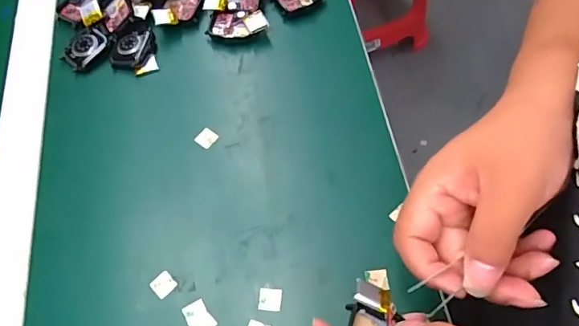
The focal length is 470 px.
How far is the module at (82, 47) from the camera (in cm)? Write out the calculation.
Endpoints: (101, 30), (69, 66)
Physical size ≈ 4.6 cm
Size in pixels = √((101 − 69)² + (66 − 30)²) = 48 px
Depth = focal length × physical size ÷ size in pixels = 470 × 4.6 ÷ 48 = 45.0 cm
